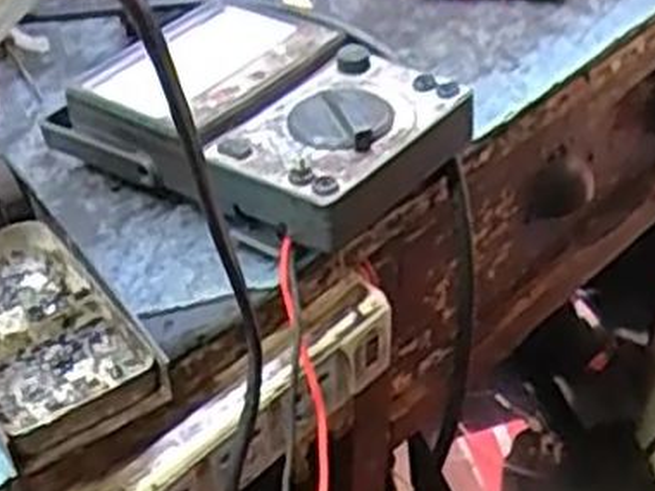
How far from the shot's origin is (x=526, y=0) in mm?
665

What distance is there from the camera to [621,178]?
80.5 cm

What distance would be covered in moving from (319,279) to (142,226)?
3.42 inches

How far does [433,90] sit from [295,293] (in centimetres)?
11.1

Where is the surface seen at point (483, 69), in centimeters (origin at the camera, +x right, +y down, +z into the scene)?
(8.3, -9.4, 60.2)

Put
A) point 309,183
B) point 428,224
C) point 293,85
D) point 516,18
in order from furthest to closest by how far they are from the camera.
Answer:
point 516,18 → point 428,224 → point 293,85 → point 309,183

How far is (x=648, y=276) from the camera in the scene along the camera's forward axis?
1.41m

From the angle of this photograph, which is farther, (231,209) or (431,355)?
(431,355)

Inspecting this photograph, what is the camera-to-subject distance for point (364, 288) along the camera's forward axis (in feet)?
1.66

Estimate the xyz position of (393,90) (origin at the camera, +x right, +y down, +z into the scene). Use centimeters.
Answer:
(3.0, -7.1, 51.4)

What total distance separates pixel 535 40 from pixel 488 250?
0.440 feet

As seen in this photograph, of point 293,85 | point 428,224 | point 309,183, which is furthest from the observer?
point 428,224

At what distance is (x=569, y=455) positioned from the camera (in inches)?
50.88

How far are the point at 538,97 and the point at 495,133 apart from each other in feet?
0.12

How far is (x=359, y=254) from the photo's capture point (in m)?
0.52

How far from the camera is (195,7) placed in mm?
581

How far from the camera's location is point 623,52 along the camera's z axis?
0.63 metres

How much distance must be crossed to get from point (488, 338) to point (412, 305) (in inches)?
4.17

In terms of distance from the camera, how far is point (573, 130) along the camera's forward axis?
71.7 cm

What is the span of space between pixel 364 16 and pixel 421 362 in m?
0.21

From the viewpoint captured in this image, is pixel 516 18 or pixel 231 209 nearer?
pixel 231 209

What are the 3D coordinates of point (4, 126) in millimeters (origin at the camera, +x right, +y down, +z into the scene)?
(-172, -63, 581)

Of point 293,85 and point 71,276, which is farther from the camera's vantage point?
point 293,85
